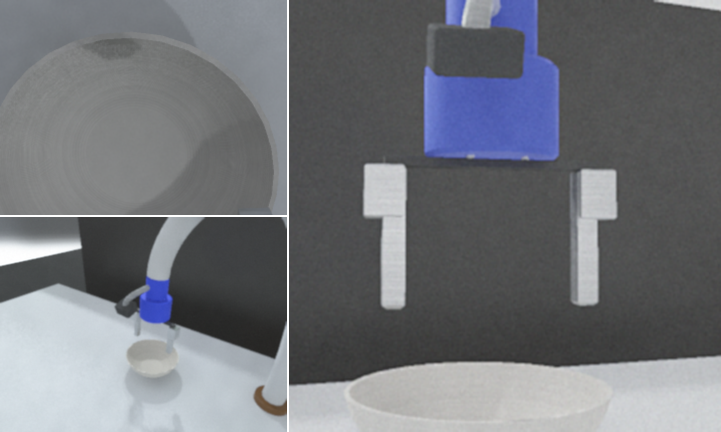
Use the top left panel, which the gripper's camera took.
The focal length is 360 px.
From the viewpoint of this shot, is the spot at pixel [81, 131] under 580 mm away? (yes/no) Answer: Yes
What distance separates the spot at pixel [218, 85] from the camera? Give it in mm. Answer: Approximately 197 mm
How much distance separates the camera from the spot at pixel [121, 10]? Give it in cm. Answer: Approximately 22.2 cm
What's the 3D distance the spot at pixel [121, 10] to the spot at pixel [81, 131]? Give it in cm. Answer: Approximately 8.3 cm
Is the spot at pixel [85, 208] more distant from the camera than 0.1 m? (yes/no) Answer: Yes
